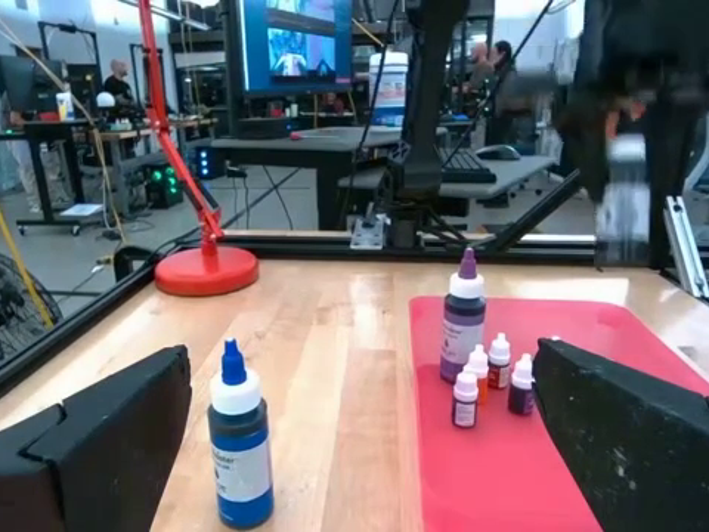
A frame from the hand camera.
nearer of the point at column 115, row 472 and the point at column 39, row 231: The point at column 115, row 472
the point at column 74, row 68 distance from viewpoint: 3.70 m
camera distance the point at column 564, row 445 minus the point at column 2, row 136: -3.19 m
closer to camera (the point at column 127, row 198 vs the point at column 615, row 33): The point at column 615, row 33
